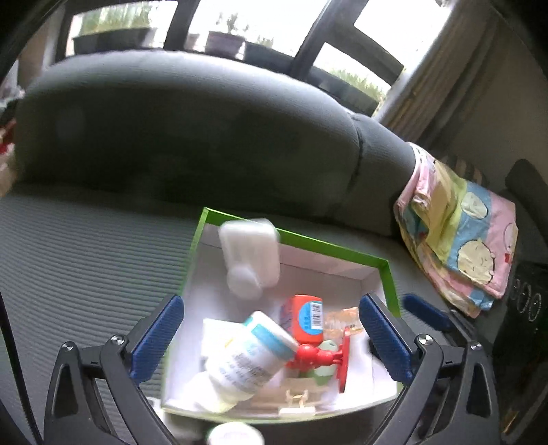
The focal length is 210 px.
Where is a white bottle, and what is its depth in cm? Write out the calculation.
Position in the image: (250, 246)
Opposite edges: (225, 260), (279, 258)
Span in the image = sqrt((279 - 225)^2 + (260 - 258)^2) = 54 px
True span ≈ 6.0 cm
Distance = focal length * true span / span in the image = 210 * 6.0 / 54 = 23.3 cm
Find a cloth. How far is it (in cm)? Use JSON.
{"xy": [449, 226], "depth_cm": 52.2}
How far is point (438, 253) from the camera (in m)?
0.51
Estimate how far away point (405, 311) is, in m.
0.35
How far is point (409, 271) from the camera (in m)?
0.45
